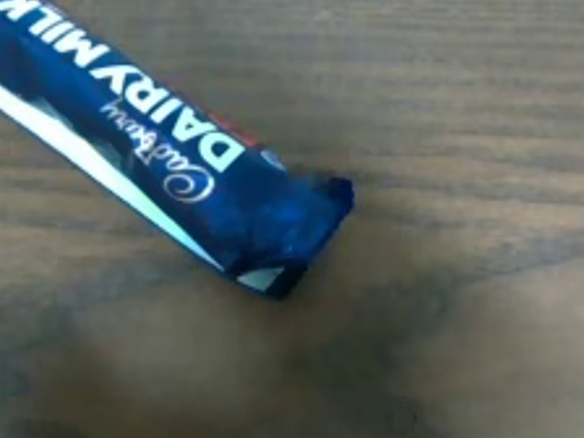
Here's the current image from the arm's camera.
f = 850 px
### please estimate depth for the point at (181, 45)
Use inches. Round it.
9 in

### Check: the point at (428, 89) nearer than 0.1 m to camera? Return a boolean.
false

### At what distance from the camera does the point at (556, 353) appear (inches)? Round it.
8 in

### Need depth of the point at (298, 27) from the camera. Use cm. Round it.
24 cm

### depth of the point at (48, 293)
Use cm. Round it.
20 cm

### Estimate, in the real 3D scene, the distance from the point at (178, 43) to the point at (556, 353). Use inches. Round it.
5 in

